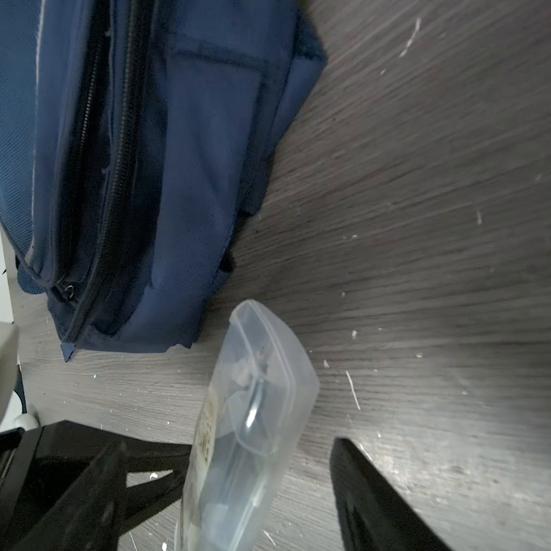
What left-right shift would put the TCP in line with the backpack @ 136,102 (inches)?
Relative to the jaws, the side-to-side position of the backpack @ 136,102 is 1.8 in left.
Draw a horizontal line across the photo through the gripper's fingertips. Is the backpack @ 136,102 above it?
Yes.
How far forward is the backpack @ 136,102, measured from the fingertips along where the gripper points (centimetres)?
To be level with the backpack @ 136,102, the gripper must still advance 8.5 cm.
